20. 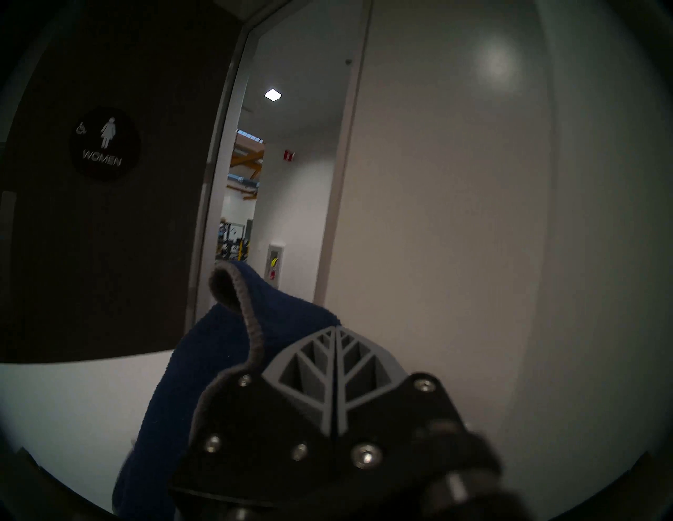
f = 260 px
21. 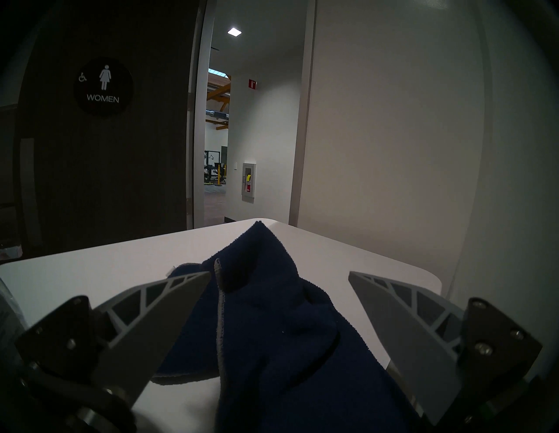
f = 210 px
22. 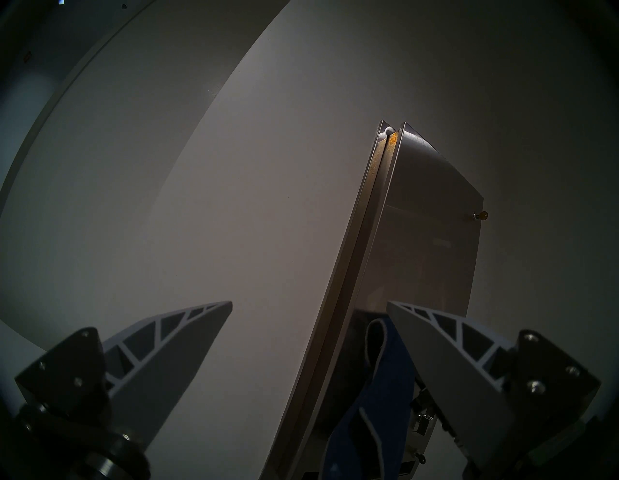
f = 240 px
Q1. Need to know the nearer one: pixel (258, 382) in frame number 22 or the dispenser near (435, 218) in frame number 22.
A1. Pixel (258, 382) in frame number 22

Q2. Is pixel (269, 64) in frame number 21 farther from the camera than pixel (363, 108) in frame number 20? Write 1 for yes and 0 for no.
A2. 1

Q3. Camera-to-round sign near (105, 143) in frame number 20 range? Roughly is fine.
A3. 82 cm

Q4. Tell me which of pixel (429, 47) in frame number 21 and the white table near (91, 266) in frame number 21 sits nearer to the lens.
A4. The white table near (91, 266) in frame number 21

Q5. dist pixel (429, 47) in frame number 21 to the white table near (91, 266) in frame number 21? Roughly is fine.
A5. 77 cm

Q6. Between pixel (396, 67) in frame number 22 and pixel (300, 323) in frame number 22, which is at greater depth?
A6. Pixel (396, 67) in frame number 22

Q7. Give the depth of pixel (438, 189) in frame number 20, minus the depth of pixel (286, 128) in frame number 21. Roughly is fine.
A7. -209 cm

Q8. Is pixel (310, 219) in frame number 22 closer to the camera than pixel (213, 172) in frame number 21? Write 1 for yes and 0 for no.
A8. 1

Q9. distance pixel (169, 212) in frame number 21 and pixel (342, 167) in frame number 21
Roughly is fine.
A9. 106 cm

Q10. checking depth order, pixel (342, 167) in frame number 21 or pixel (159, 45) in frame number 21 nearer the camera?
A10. Pixel (342, 167) in frame number 21

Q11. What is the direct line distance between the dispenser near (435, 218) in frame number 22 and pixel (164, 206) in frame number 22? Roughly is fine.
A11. 46 cm

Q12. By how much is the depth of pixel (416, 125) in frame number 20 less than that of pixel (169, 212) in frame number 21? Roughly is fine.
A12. 69 cm

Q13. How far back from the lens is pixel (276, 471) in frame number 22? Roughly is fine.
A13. 31 cm

